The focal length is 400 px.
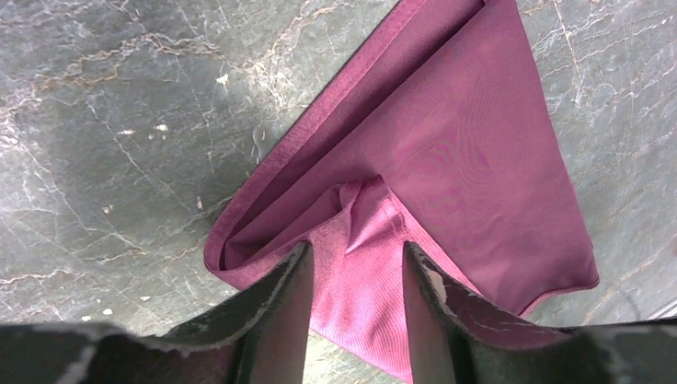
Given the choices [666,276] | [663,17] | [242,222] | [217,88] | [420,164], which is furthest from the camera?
[666,276]

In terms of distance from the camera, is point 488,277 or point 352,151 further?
point 488,277

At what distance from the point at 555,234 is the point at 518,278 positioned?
41 millimetres

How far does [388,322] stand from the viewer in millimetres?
222

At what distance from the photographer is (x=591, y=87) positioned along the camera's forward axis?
0.231 metres

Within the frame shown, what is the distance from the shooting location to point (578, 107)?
0.234m

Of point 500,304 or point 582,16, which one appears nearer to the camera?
point 582,16

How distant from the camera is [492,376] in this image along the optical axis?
0.048m

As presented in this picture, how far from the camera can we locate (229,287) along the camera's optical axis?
0.179 meters

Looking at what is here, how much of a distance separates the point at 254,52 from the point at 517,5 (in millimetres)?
125

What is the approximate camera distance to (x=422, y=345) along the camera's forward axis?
97 mm

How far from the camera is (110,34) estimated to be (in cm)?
12.1

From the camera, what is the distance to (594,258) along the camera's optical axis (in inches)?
13.23

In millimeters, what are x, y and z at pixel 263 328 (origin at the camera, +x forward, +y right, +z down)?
(75, -14, 25)

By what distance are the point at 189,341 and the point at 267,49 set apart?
107mm

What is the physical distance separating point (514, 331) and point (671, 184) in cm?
39.5

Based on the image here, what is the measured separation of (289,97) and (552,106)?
15.9 cm

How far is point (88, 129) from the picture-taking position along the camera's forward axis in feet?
0.423

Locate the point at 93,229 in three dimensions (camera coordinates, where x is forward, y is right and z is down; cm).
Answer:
(14.3, -8.5, 1.3)

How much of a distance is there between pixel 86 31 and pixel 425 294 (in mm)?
119

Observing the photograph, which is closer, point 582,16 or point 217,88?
point 217,88

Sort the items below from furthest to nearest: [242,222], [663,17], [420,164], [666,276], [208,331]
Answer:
1. [666,276]
2. [663,17]
3. [420,164]
4. [242,222]
5. [208,331]

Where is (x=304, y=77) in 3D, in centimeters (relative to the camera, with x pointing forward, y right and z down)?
(15.2, -1.3, -4.3)
